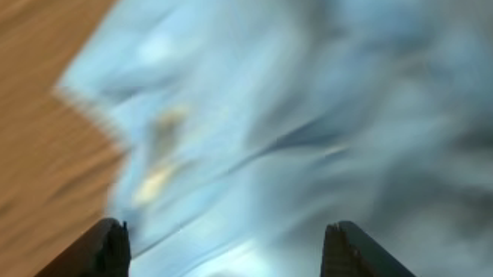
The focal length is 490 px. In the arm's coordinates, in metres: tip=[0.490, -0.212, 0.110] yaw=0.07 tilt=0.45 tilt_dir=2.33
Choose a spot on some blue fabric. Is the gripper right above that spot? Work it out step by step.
Blue fabric: at (324, 80)
Spot straight below the gripper: (307, 128)
Error right in the picture ≈ 0.006 m
Error up in the picture ≈ 0.020 m
Picture right, in the arm's axes = (cos(yaw), sin(yaw)) = (cos(0.07), sin(0.07)) = (0.998, 0.070)
Picture up, in the arm's axes = (-sin(yaw), cos(yaw)) = (-0.070, 0.998)
Move = error right * picture right + error up * picture up = 0.006 * (0.998, 0.070) + 0.020 * (-0.070, 0.998) = (0.005, 0.020) m
New position = tip + move = (0.490, -0.212) + (0.005, 0.020) = (0.495, -0.192) m
Distance to move = sqrt(0.005^2 + 0.020^2) = 0.021 m
Lined up (within 0.02 m)? 0.021 >= 0.02, so no
